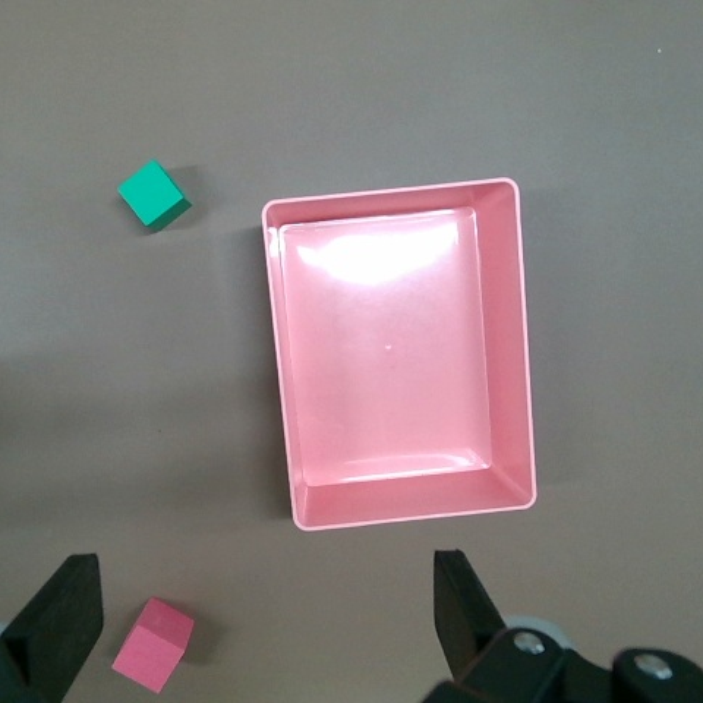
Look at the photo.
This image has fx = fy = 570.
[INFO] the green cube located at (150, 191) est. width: 51 mm
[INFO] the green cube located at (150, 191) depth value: 574 mm
